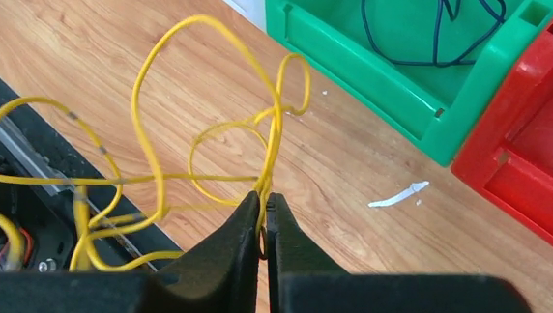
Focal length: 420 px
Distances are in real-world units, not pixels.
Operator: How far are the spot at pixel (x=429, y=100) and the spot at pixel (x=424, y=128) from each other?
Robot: 1.3 cm
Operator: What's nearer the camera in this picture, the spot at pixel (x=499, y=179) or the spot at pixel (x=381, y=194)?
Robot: The spot at pixel (x=499, y=179)
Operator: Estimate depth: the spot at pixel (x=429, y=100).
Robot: 17.3 cm
